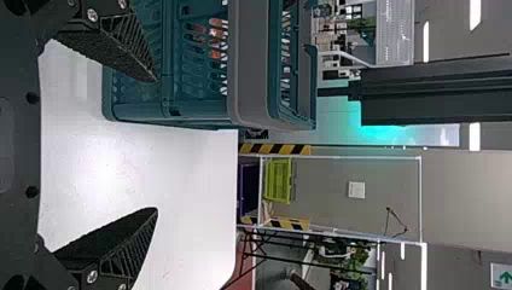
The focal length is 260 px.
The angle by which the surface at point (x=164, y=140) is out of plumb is 90°.
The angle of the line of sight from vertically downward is 70°.
